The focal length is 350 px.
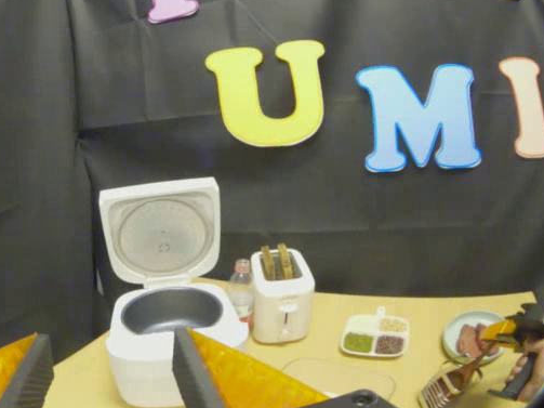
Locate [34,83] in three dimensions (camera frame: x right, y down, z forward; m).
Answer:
(-0.796, -0.495, 0.930)

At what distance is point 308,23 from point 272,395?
1128 mm

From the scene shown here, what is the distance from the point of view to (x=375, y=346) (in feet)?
2.583

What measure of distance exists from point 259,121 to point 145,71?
0.467m

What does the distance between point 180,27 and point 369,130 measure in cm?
74.4

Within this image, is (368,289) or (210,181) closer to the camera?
(210,181)

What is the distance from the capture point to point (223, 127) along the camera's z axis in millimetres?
1093

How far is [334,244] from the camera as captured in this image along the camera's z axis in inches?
44.07

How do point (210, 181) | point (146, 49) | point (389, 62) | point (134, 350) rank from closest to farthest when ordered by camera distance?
point (134, 350) → point (210, 181) → point (389, 62) → point (146, 49)

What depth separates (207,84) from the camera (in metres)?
1.077

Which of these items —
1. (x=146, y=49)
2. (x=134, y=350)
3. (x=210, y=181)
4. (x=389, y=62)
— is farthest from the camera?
(x=146, y=49)

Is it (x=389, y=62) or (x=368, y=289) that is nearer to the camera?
(x=389, y=62)

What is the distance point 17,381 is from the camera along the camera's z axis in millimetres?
81

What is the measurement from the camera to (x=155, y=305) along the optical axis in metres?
0.770

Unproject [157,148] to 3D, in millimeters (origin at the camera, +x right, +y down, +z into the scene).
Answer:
(-396, -221, 1147)

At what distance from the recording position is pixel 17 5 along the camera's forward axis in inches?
32.78

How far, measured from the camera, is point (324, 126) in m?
1.046

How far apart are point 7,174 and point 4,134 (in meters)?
0.154

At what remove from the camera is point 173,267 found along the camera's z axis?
81.9 centimetres

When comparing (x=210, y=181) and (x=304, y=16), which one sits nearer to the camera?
(x=210, y=181)

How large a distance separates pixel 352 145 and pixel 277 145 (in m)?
0.238

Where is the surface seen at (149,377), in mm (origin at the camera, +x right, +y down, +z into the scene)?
(-180, 356, 526)

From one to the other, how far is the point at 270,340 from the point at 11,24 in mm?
1436
